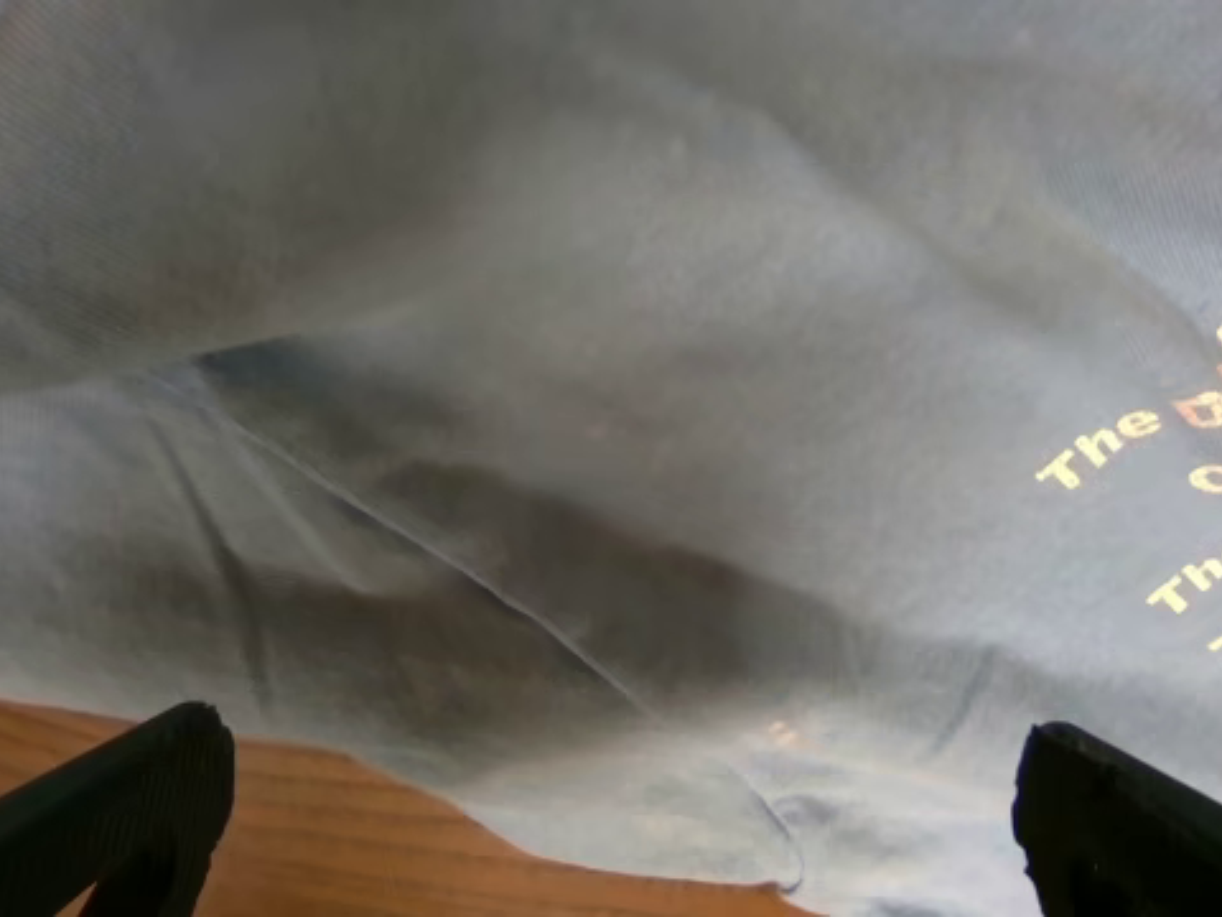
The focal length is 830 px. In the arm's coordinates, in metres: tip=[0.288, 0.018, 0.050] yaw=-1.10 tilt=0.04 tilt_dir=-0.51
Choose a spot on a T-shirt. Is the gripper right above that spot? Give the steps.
T-shirt: pixel (658, 406)
Where the gripper would land: (612, 508)
Offset right in the image ≈ 0.008 m
Offset up in the image ≈ 0.020 m
Image right, in the arm's axes = (cos(yaw), sin(yaw)) = (cos(-1.10), sin(-1.10)) = (0.454, -0.891)
Image up, in the arm's axes = (-sin(yaw), cos(yaw)) = (0.891, 0.454)
Move = offset right * image right + offset up * image up = 0.008 * (0.454, -0.891) + 0.020 * (0.891, 0.454) = (0.021, 0.002) m
New position = tip + move = (0.288, 0.018) + (0.021, 0.002) = (0.309, 0.020) m
Length of the move = sqrt(0.021^2 + 0.002^2) = 0.021 m
Lined up (within 0.02 m)? 0.021 >= 0.02, so no
